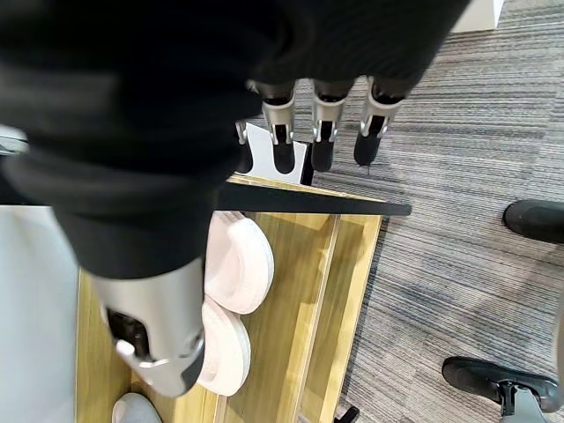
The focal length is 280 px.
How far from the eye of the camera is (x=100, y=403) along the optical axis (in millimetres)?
436

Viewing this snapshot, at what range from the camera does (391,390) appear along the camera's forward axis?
647 millimetres

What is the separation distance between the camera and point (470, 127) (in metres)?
0.550

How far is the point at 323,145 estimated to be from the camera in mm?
175

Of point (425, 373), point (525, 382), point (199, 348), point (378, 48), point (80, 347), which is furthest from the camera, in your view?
point (425, 373)

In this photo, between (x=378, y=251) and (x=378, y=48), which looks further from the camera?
(x=378, y=251)

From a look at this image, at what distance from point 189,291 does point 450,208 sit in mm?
638

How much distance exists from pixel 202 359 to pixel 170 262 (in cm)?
4.5

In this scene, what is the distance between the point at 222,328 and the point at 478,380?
1.698 feet

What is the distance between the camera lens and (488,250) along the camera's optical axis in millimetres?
532

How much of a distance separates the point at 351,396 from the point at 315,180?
0.572 meters

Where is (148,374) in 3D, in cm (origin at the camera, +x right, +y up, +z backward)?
(-3.4, -4.1, -7.7)

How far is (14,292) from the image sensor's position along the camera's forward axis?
35.0 cm

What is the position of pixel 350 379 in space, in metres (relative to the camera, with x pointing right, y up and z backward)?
(0.204, -0.394, -0.715)

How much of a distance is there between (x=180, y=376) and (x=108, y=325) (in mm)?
26

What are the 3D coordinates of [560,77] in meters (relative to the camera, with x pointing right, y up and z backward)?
(0.492, 0.251, -0.462)

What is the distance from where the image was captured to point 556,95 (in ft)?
1.530

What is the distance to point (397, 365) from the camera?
2.097 ft

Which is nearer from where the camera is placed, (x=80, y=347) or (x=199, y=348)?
(x=199, y=348)

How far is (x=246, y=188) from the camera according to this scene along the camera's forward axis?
0.809ft

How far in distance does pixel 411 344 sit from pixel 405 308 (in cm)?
7.6

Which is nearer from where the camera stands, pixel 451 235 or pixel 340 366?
pixel 451 235

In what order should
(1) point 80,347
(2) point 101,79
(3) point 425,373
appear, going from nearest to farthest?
(2) point 101,79 → (1) point 80,347 → (3) point 425,373
